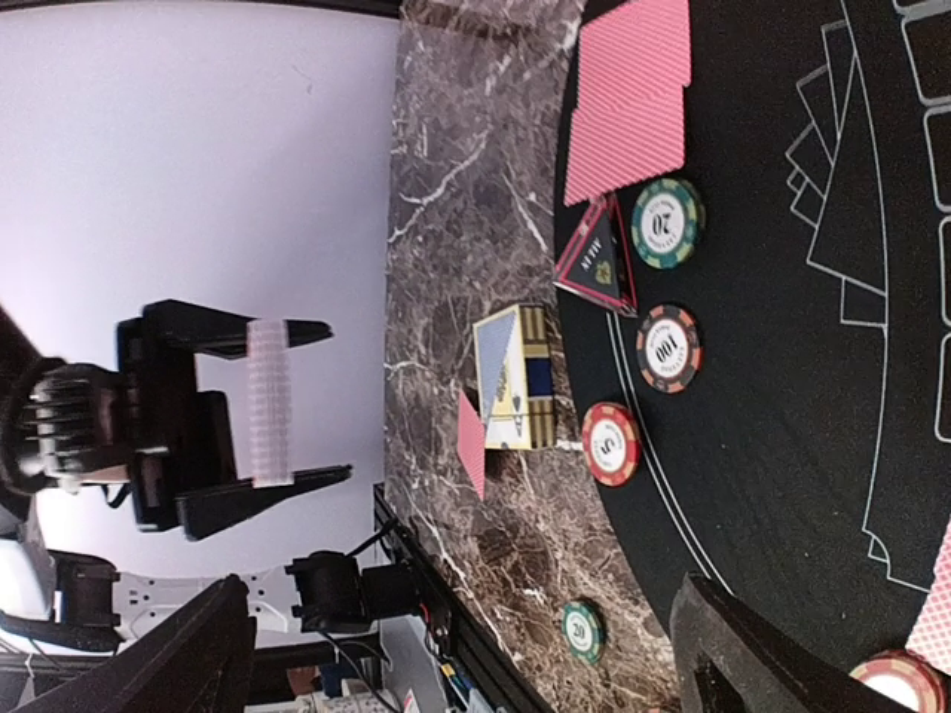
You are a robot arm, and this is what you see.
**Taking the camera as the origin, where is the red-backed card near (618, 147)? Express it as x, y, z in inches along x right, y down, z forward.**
(3.1, -4.2, 9.3)

